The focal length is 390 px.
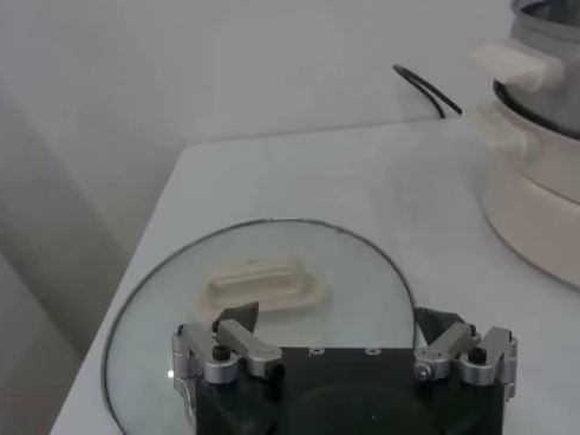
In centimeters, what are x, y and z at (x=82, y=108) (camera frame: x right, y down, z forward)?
(-32.4, -17.1, 62.9)

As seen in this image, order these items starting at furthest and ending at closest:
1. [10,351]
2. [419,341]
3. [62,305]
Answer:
[62,305], [10,351], [419,341]

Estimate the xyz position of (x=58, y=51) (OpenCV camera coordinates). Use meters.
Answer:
(-0.333, -0.239, 0.582)

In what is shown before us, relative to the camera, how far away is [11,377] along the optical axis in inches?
24.57

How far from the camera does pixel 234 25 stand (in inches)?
22.49

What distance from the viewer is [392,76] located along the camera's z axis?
0.621 metres

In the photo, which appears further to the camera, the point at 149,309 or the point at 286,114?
the point at 286,114

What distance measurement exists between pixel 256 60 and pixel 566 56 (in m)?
0.433

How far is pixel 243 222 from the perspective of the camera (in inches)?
18.84

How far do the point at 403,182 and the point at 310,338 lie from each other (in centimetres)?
27.6

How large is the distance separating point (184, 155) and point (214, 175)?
0.094m

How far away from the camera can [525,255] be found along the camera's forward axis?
1.230 ft

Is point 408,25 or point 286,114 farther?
point 286,114

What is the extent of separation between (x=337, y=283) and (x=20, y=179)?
0.605 meters

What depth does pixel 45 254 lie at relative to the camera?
0.787m

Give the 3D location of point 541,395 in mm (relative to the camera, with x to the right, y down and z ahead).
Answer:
(190, 134, 277)

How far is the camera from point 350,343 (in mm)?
331

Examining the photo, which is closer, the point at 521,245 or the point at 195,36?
the point at 521,245

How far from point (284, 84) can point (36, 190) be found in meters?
0.472

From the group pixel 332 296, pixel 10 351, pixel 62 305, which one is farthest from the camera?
pixel 62 305

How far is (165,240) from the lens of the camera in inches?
18.79

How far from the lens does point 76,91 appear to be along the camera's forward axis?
0.614 meters

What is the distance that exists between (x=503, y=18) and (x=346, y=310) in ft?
1.685
